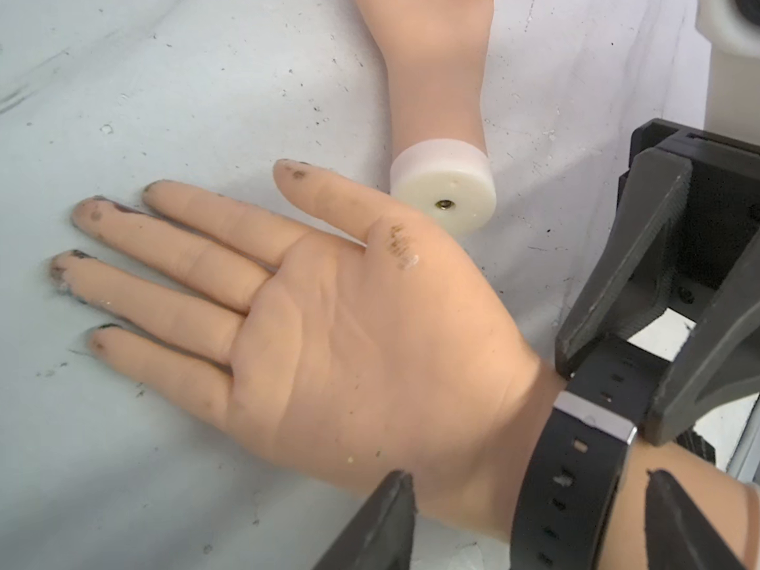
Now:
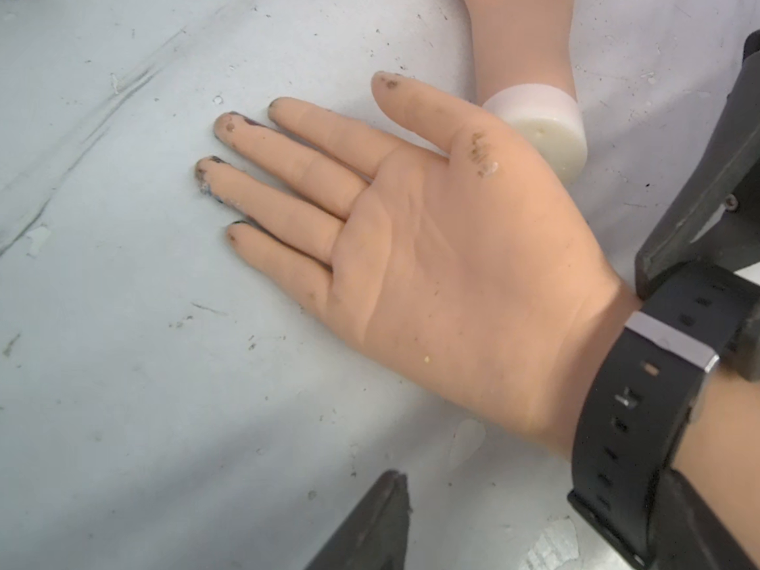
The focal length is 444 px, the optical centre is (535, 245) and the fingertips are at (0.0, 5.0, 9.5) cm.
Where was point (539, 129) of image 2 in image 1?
[453, 180]
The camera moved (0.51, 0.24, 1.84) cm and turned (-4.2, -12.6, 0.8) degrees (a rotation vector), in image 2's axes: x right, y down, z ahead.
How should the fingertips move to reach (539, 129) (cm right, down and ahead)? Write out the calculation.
Same point in image 1: (453, 180)
Lens distortion: small, but non-square pixels can throw off triangulation
Depth: about 17.7 cm
Right of the camera: about 0.2 cm
Down from the camera: about -4.3 cm
From the fingertips = (right, down, depth) - fingertips = (0.2, -4.3, 17.7) - (0.0, 5.0, 9.5) = (0.2, -9.3, 8.2) cm
Between the fingers? no
